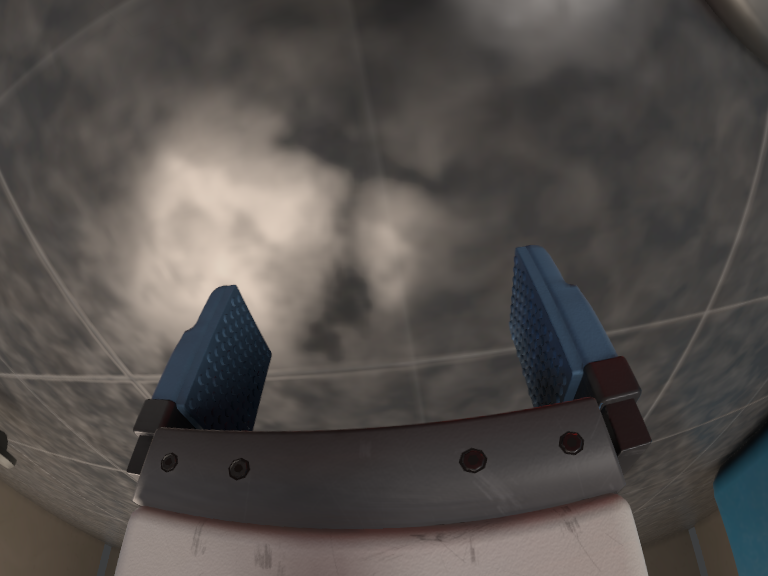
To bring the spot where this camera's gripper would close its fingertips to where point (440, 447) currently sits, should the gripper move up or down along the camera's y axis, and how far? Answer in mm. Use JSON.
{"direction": "down", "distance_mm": 21}

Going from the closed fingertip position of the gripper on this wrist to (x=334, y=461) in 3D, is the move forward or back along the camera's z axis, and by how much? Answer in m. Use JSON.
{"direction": "back", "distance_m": 0.070}

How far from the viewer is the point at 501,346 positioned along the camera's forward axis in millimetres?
291

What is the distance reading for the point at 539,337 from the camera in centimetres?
9.6

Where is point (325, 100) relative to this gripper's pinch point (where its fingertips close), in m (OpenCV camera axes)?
(-0.028, -0.103, 0.042)

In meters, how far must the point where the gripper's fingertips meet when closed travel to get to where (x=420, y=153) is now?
0.10

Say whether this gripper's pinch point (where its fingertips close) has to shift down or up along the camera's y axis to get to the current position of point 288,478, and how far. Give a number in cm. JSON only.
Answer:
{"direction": "down", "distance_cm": 2.7}

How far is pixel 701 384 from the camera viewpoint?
35.5cm

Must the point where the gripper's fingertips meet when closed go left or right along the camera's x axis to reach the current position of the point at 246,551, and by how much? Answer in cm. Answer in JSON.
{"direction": "left", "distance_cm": 2.1}

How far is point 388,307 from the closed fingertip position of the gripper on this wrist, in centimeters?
13.2

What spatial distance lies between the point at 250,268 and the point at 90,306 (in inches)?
7.16

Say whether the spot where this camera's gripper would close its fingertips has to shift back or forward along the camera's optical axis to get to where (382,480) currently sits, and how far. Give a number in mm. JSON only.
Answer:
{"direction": "back", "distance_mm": 74}

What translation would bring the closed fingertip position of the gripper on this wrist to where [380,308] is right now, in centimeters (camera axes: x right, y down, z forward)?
(-0.1, 0.8, 13.3)

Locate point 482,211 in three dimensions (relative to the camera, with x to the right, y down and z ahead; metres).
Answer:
(0.059, -0.046, 0.215)

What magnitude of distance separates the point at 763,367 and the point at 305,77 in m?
0.69

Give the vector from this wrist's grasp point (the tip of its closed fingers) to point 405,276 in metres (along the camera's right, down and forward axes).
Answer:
(0.016, -0.014, 0.115)

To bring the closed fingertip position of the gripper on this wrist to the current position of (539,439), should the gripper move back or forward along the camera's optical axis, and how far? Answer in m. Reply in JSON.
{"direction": "back", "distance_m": 0.074}

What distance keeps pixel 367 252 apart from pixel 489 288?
8.9cm

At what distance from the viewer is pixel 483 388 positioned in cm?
32.7

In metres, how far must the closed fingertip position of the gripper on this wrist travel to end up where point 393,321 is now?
0.14
